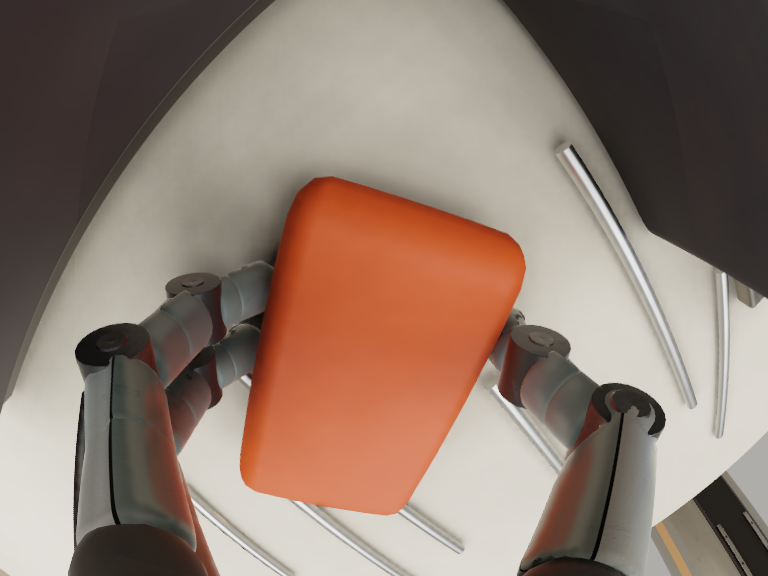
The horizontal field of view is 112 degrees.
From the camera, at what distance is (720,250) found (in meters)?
0.08

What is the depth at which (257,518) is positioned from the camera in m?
0.19

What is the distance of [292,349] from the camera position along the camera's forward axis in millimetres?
103

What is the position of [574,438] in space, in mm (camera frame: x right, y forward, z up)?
(46, 82, -36)

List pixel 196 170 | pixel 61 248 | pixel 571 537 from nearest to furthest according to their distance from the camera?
pixel 571 537
pixel 61 248
pixel 196 170

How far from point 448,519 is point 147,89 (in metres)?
0.23

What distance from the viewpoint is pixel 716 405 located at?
17.8cm

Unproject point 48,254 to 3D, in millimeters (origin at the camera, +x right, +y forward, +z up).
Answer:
(-87, 76, 9)

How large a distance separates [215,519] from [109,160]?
19.6 centimetres

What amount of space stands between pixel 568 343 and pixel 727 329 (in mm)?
128

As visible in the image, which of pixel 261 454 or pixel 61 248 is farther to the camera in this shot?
pixel 261 454

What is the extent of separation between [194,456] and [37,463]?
149 mm

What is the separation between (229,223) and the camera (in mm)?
123

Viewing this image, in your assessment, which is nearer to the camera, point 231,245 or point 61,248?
point 61,248

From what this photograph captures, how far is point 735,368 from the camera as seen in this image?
0.546ft

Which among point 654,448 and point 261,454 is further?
point 261,454

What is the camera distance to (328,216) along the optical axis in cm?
9.2

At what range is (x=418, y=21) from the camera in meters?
0.10

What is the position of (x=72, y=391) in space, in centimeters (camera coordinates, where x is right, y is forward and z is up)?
(-15.7, 15.0, -5.2)

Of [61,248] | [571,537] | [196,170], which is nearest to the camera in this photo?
[571,537]

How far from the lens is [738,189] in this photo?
0.06 meters

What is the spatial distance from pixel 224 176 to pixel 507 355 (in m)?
0.10

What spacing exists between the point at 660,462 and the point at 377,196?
24.5 centimetres
